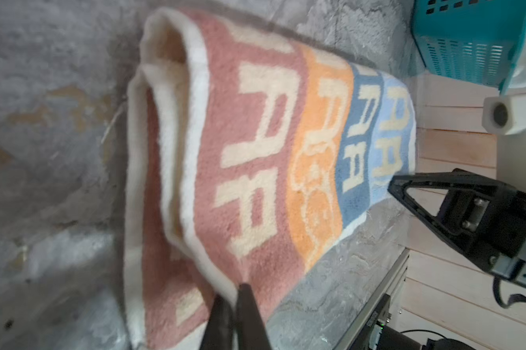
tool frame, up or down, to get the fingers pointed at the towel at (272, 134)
You'd move up.
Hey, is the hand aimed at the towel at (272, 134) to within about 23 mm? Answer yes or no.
no
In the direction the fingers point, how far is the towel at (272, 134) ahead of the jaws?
About 1.9 in, forward only.
